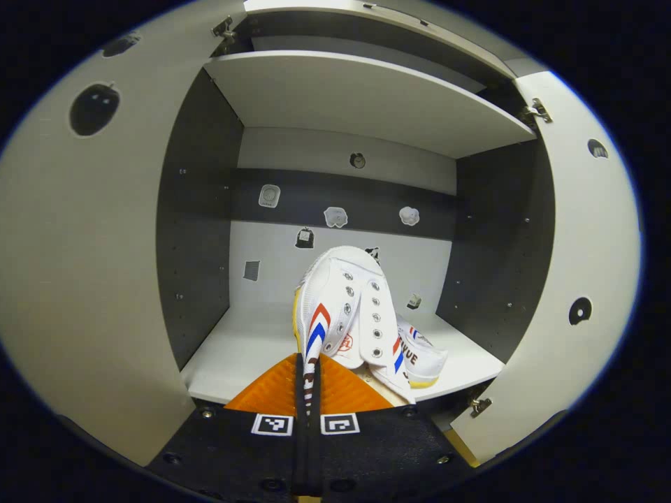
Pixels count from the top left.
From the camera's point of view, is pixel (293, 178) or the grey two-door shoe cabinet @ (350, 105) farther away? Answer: pixel (293, 178)
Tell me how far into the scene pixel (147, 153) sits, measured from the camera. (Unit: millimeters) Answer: approx. 96 millimeters
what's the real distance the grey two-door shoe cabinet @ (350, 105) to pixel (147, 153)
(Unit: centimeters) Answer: approx. 29.1 centimeters
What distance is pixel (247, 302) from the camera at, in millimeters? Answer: approx. 422 millimeters
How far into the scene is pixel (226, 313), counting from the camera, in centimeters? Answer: approx. 38.3 centimeters
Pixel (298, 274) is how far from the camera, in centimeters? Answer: approx. 42.5 centimeters
